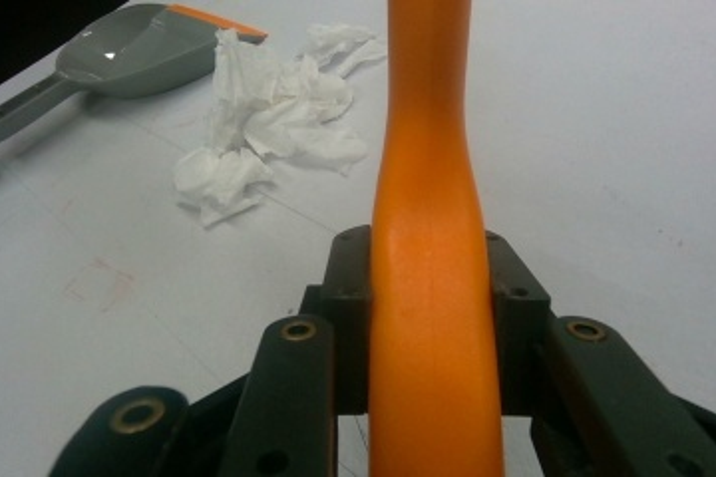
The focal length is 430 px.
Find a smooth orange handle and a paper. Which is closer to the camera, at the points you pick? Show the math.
Smooth orange handle: at (434, 402), depth ≈ 6.7 cm
Paper: at (279, 98), depth ≈ 28.5 cm
Compare the depths: 6.7 < 28.5
Closer: smooth orange handle
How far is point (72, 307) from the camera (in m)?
0.254
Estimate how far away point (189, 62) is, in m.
0.358
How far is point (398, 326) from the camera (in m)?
0.074
